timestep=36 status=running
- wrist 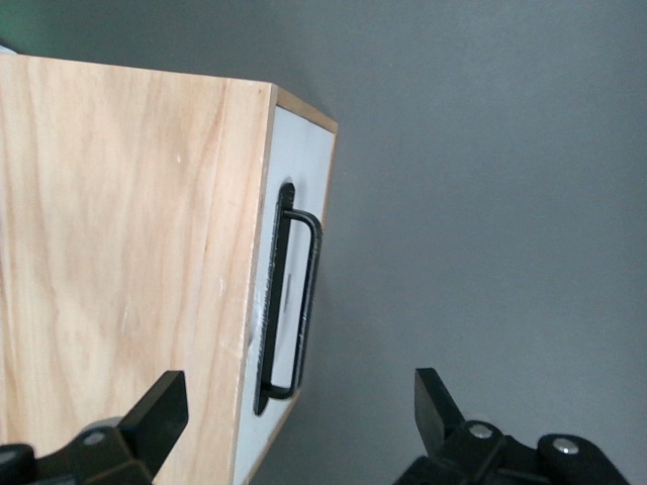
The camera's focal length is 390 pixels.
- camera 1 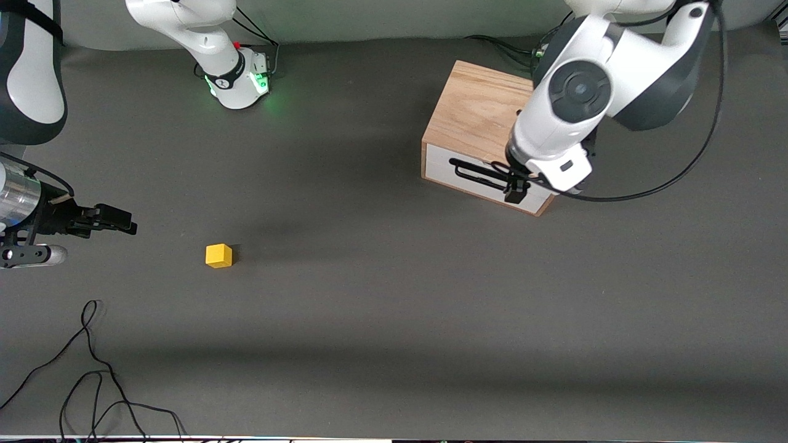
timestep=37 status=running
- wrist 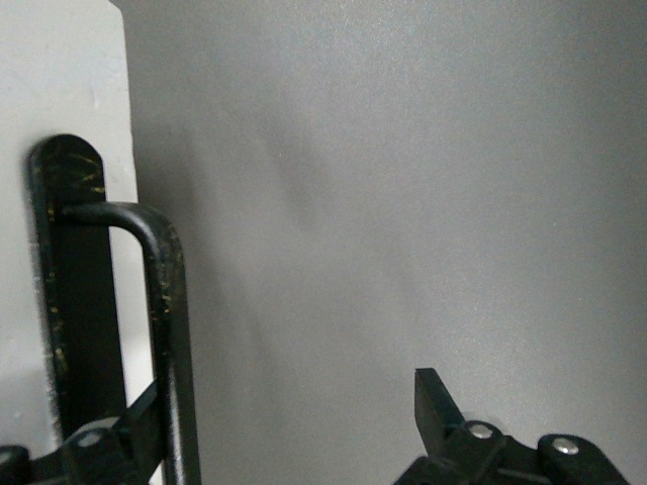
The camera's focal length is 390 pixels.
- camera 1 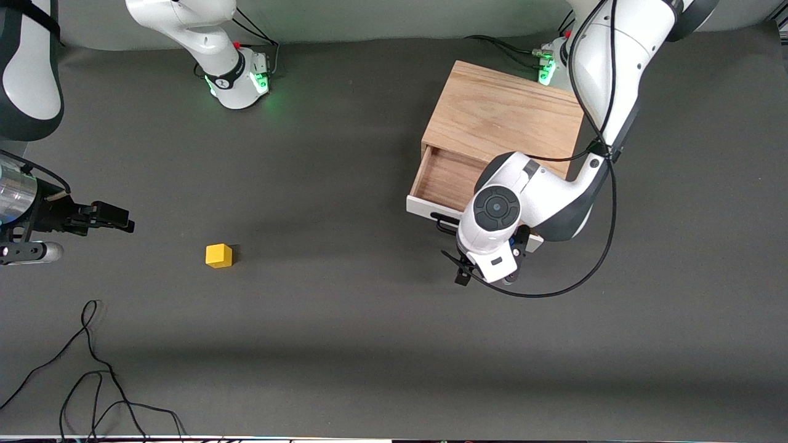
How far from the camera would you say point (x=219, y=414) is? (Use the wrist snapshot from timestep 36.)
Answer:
It's about 29 centimetres away.
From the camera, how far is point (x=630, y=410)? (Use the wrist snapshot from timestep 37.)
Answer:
The camera is 29 centimetres from point (x=630, y=410).
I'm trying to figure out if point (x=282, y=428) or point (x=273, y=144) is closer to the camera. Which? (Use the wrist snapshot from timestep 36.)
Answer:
Looks like point (x=273, y=144).
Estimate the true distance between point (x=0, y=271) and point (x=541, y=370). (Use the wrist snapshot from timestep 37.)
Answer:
It's about 32 centimetres.
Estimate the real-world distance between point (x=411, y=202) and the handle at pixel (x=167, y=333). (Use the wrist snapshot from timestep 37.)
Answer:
Straight line: 20 centimetres.
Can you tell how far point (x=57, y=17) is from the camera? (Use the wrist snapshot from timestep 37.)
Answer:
Maybe 13 centimetres.
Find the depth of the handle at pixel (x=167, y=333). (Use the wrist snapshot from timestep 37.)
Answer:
About 12 centimetres from the camera.
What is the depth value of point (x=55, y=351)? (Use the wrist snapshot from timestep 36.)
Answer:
Somewhere near 32 centimetres.
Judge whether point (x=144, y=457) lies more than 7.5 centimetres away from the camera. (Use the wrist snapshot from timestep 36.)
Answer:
yes
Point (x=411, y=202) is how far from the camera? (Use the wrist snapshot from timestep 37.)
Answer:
I'd estimate 27 centimetres.
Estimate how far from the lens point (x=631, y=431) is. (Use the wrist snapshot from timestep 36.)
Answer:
43 centimetres, roughly.
